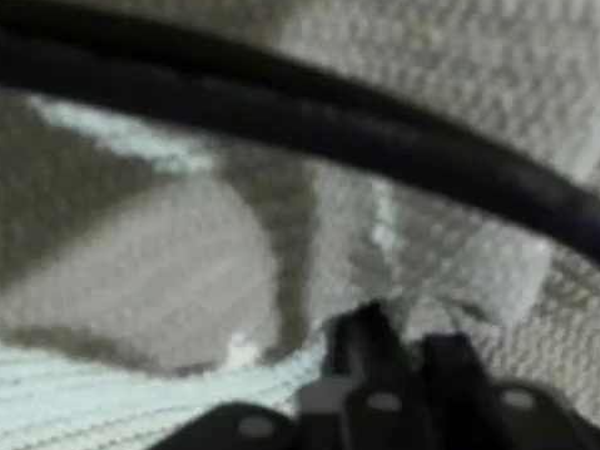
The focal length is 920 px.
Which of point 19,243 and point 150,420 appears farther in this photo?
point 150,420

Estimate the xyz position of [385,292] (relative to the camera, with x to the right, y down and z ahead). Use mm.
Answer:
(14, 11, 154)

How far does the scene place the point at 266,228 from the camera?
5.62 inches

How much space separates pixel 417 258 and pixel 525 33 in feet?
0.12

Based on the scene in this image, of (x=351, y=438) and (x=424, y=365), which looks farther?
(x=424, y=365)

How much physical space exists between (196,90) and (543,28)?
0.05 m

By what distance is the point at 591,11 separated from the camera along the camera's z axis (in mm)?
137

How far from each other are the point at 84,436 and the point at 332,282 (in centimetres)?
5.0

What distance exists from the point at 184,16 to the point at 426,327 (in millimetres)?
71

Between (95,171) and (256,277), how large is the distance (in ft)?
0.11

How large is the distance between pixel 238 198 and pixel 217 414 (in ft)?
0.11

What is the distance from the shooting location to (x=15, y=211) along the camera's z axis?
12.6cm

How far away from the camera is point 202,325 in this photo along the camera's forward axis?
0.490ft

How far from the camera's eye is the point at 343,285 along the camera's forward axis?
152mm

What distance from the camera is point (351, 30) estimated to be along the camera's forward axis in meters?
0.13

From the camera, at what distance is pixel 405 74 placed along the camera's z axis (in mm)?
135

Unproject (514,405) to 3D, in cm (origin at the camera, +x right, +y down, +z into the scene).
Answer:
(3.0, 2.5, 12.8)

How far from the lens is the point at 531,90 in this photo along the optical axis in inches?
5.56

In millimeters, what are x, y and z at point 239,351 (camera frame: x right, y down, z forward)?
(-10, 22, 156)

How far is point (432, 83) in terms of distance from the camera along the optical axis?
0.448 ft
